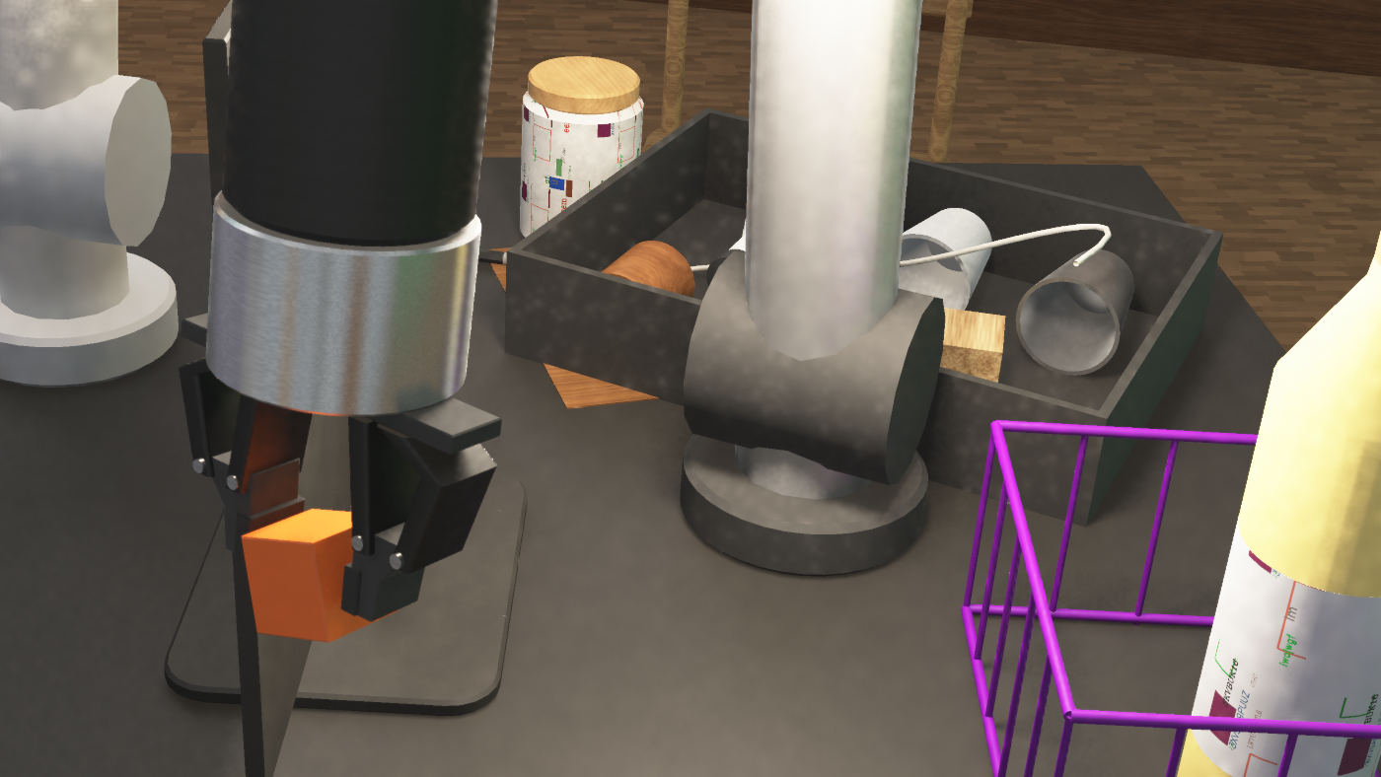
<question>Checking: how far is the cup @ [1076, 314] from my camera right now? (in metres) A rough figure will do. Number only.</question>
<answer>1.4</answer>
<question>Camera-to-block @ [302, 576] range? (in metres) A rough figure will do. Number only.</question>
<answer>0.6</answer>
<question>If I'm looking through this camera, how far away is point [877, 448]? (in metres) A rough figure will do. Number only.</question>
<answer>1.1</answer>
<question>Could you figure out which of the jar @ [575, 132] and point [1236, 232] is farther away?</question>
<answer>point [1236, 232]</answer>
